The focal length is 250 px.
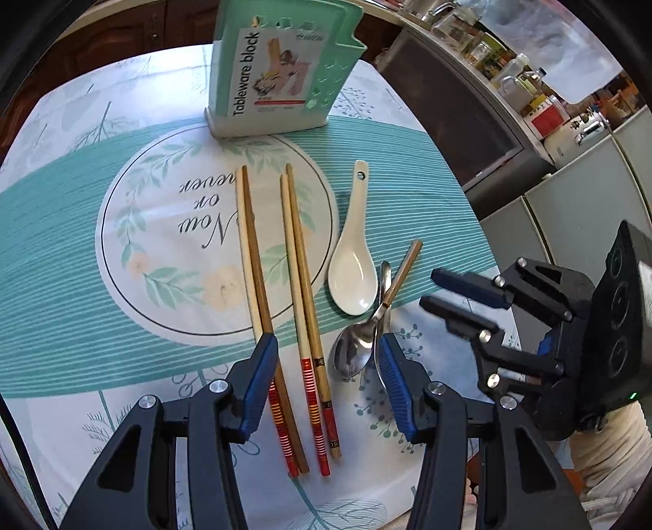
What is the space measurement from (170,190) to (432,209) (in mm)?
266

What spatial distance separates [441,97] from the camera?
0.537 meters

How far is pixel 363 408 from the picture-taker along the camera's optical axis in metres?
0.167

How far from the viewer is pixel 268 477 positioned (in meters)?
0.128

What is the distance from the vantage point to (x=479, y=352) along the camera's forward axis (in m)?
0.129

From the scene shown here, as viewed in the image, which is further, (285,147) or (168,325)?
(285,147)

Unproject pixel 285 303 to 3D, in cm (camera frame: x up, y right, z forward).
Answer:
(-1.8, -2.7, 17.3)

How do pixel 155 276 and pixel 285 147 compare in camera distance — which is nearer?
pixel 155 276

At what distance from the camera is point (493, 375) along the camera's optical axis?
115mm

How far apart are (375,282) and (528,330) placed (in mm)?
602

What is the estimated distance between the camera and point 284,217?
0.627 feet

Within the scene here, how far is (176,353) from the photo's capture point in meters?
0.136

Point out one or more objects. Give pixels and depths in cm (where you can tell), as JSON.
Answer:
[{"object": "grey appliance", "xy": [460, 122], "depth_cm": 52.3}, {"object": "cream sleeve", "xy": [611, 452]}, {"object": "table", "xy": [61, 228]}, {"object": "white ceramic spoon", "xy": [352, 261], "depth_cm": 19.1}, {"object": "green tableware holder", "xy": [285, 69], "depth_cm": 14.4}]

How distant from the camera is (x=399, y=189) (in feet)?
0.825

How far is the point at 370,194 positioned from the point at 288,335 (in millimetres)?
153

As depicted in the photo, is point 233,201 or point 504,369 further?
point 233,201

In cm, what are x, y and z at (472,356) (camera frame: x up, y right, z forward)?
(-8.4, 15.6, 22.2)
